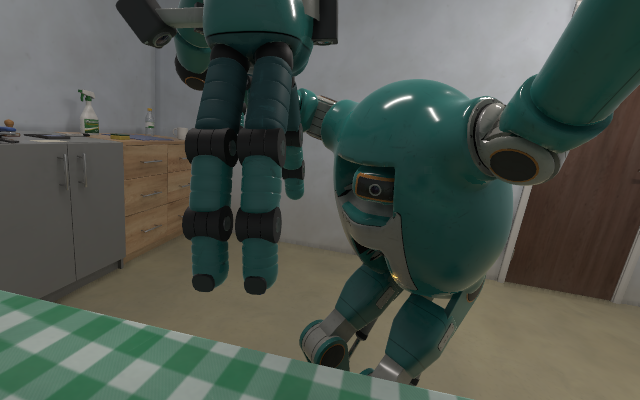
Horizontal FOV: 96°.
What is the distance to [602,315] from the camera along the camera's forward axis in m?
2.044

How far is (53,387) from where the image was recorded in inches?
9.50

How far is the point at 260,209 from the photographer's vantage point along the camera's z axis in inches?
4.72

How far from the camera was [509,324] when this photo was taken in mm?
1788

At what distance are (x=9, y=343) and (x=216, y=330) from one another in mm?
1261

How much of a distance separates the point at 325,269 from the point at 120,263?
53.50 inches

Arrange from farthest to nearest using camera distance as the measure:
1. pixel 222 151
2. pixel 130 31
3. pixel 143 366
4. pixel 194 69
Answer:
pixel 130 31 > pixel 194 69 > pixel 143 366 > pixel 222 151

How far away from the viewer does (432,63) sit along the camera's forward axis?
7.046 feet

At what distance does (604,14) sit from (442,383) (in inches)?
56.41

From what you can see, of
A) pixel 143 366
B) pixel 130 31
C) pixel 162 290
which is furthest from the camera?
pixel 130 31

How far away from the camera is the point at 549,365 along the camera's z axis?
147.1cm

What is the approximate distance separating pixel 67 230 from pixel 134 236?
499 millimetres

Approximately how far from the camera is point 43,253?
1.345m

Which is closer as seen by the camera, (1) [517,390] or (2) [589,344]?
(1) [517,390]

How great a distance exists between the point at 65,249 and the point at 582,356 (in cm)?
275.4

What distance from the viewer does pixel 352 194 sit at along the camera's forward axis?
2.261ft

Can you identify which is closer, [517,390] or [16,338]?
[16,338]

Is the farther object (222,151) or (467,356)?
(467,356)

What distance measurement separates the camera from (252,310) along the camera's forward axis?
1.605 metres

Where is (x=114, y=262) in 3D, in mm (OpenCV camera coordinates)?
(-1283, 390, 1817)

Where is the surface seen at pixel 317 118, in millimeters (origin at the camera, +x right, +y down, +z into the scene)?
(-6, -207, 739)

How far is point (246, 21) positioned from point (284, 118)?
0.150 feet

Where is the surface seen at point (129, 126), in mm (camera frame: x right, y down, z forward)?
(-1525, -589, 2329)
